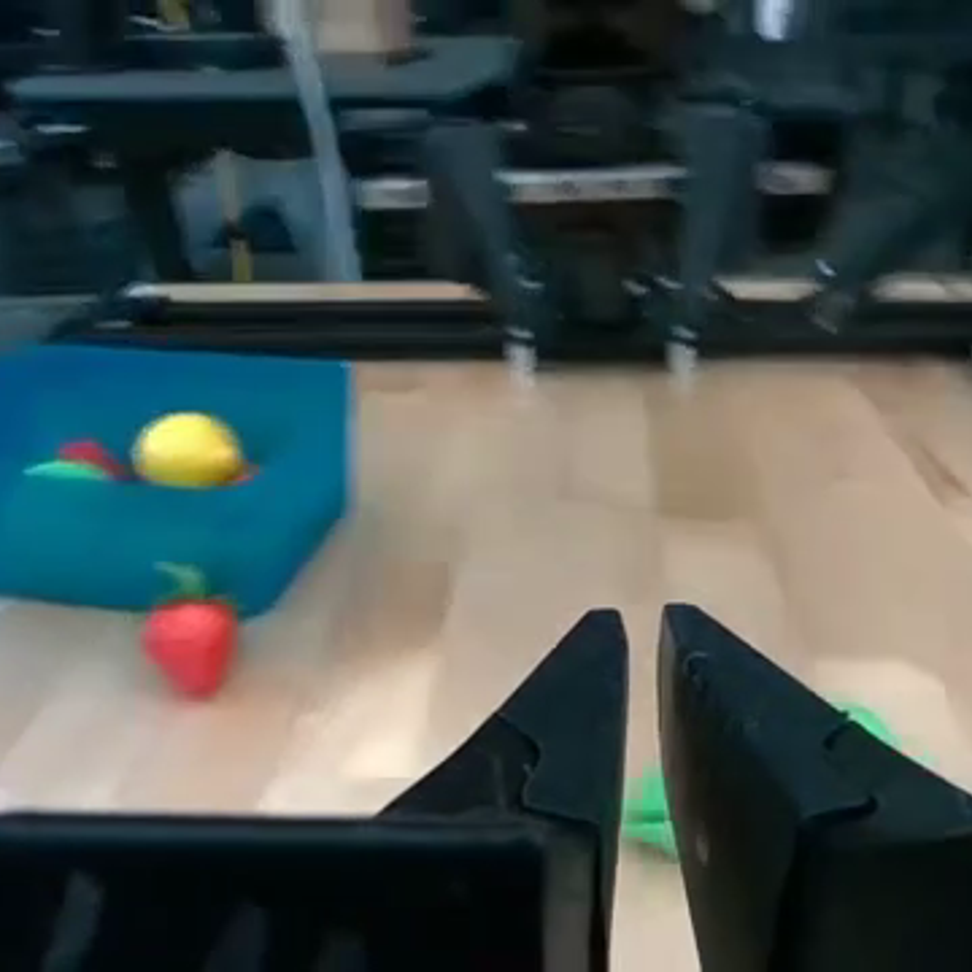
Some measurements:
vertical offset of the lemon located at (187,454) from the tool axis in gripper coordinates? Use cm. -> 6.5cm down
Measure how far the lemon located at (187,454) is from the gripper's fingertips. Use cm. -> ~35.0cm
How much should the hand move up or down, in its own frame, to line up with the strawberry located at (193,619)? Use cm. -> 9.3cm down
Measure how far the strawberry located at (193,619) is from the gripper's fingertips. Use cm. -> ~24.8cm
